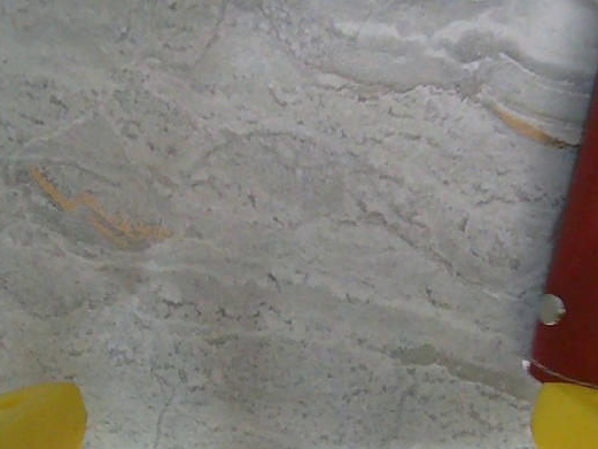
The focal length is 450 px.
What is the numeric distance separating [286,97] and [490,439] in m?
0.095

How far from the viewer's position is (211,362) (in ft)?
0.343

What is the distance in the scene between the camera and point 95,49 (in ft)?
0.314

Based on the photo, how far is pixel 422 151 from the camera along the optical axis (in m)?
0.100

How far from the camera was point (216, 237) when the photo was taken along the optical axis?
0.331 feet

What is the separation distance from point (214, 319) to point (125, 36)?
0.064 metres

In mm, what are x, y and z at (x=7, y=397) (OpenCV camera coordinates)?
(-54, 32, 82)

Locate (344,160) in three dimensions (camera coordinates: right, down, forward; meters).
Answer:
(0.010, -0.014, 0.099)

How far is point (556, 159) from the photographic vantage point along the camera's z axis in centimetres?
10.0

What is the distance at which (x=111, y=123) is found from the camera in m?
0.098

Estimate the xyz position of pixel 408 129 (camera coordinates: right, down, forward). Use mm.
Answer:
(24, -21, 99)

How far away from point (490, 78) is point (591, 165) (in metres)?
0.028

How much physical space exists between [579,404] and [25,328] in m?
0.116

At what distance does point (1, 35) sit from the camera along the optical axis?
9.5 cm

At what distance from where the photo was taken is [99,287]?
10.2 cm

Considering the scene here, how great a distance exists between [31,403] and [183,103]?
6.5 cm

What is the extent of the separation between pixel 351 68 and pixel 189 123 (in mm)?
37

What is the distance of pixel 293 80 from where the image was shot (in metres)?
0.097
